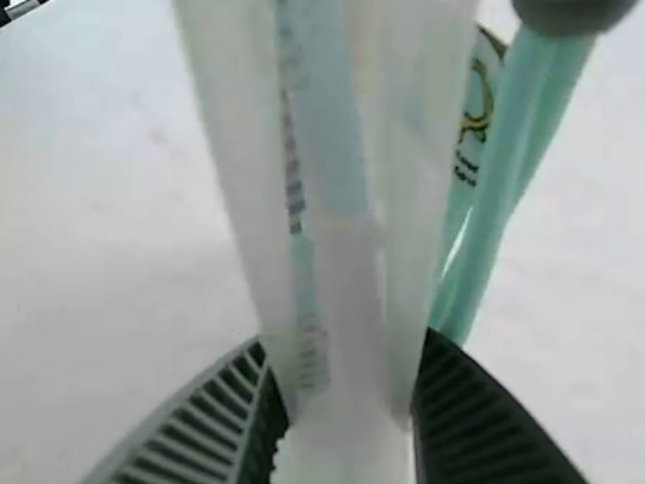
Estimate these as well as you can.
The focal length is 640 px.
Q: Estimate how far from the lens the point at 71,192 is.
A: 27.8 centimeters.
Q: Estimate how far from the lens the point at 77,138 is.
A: 29.7 centimeters.
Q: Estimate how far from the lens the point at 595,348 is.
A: 21.0 centimeters.
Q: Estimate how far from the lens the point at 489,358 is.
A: 21.2 centimeters.
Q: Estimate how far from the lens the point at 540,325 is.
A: 21.7 centimeters.
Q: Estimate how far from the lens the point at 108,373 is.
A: 22.5 centimeters.
